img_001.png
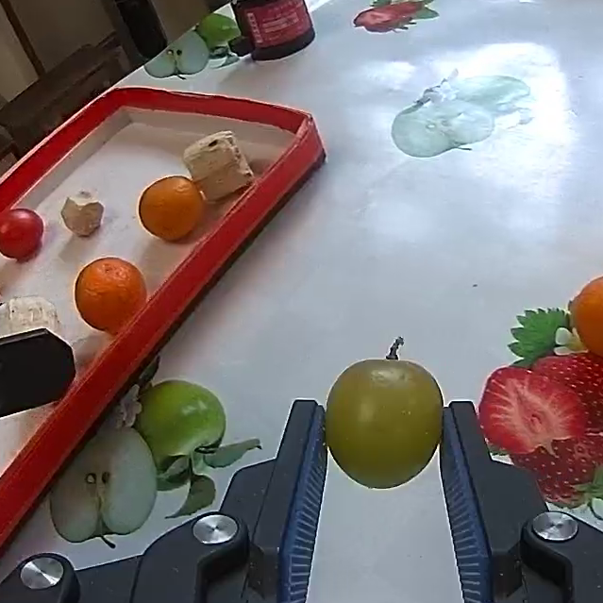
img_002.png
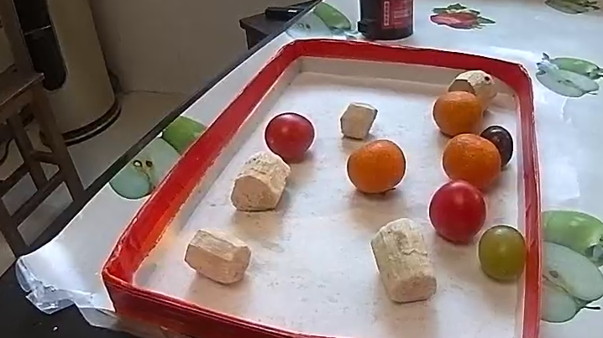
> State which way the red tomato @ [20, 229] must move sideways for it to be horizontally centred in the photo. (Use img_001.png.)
Right.
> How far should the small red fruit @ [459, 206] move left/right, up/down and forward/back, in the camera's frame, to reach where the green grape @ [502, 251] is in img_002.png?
Right: 18 millimetres, down: 23 millimetres and back: 16 millimetres.
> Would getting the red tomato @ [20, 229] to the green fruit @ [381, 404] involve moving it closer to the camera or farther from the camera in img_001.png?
Closer.
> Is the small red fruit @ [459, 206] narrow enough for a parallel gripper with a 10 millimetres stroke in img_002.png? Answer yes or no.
No.
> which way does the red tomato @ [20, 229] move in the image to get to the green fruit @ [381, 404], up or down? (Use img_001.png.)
Down.
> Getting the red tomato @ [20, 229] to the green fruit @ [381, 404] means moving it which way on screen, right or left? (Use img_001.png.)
Right.
